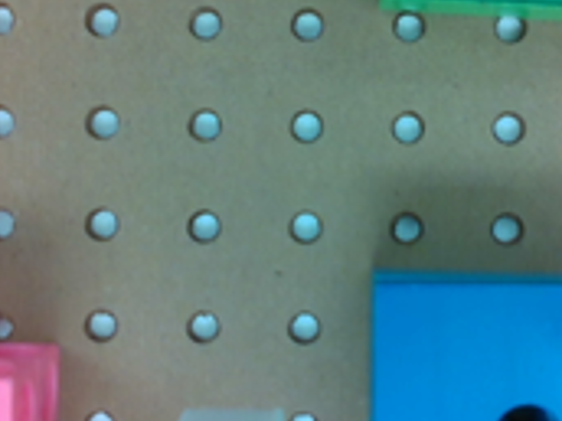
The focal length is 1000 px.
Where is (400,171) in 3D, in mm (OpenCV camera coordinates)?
(30, -10, 249)

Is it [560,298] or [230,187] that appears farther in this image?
[230,187]

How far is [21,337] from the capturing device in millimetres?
254

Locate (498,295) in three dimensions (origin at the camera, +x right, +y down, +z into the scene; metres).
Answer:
(0.048, 0.019, 0.218)

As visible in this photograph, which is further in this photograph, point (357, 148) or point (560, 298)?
point (357, 148)

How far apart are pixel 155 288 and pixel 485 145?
0.090 metres

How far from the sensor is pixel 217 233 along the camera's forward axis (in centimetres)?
25.3

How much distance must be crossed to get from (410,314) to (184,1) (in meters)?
0.096

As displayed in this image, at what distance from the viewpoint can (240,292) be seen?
0.825 ft

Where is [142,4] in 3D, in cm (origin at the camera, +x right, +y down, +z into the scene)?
(-3.4, -5.1, 24.8)

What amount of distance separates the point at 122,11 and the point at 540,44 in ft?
0.341

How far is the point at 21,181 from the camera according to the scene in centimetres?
25.2

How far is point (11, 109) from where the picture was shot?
0.251 m

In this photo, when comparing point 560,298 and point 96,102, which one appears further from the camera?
point 96,102

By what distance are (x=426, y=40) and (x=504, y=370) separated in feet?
0.273

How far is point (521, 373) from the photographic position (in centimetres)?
21.9

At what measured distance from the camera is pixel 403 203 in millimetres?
249

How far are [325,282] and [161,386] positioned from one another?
4.8 centimetres

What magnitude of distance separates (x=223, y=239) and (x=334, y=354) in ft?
0.131

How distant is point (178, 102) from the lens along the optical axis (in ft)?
0.818

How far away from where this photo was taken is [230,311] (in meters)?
0.252
